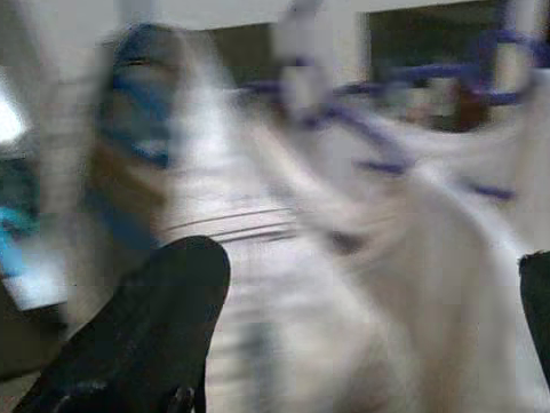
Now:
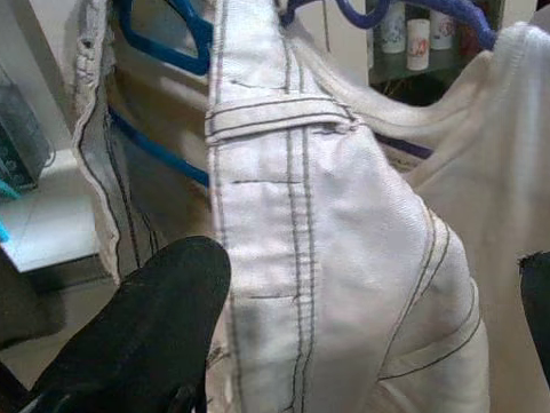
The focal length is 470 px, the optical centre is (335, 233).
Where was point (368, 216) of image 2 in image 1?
[311, 310]
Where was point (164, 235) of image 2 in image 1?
hidden
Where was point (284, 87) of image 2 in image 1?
[244, 200]
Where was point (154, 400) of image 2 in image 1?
on the gripper
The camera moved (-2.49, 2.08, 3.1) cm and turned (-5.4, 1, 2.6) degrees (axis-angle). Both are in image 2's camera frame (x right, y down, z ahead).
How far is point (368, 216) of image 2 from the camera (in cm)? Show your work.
In image 1: (311, 310)
Lens distortion: small
Without the rotation = (311, 310) rotated by (5.4, -1, -2.6) degrees = (306, 266)
Disparity in x = 306 - 368 = -62 px
Pixels from centre = 306 - 335 = -29 px
Depth = (focal length * move right - pixels from centre * move ahead) / disparity = (470 * (-2.49) - (-29) * 3.1) / (-62) = (-1170.3 - (-89.9)) / (-62) = -1080.4 / (-62) = 17.4 cm
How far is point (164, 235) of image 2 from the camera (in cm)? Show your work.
In image 1: hidden, so can't triangulate
Estimated depth ~ 26.7 cm
